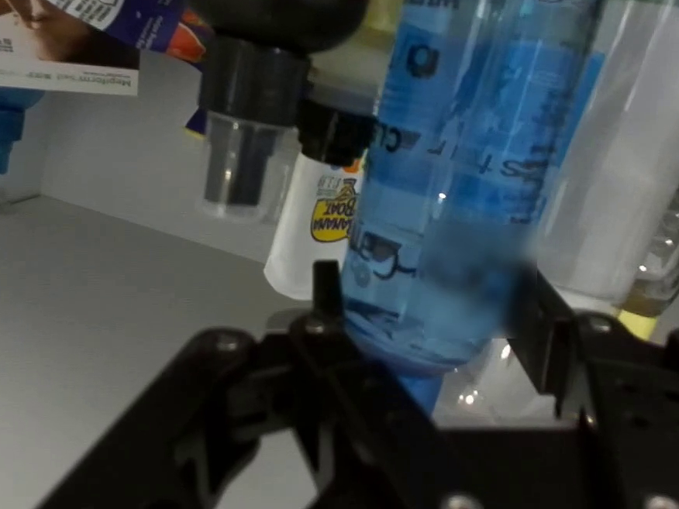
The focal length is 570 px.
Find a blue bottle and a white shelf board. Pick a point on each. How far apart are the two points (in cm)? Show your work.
Blue bottle: pixel (491, 50), depth ≈ 12.5 cm
White shelf board: pixel (5, 320), depth ≈ 27.8 cm
Offset across the image ≈ 20.7 cm
Depth offset = 27.8 - 12.5 = 15.3 cm
Distance = sqrt(offset across the image^2 + depth offset^2) = sqrt(20.7^2 + 15.3^2) = 25.7 cm
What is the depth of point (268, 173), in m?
0.150
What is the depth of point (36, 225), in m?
0.392
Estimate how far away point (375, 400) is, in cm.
9.2
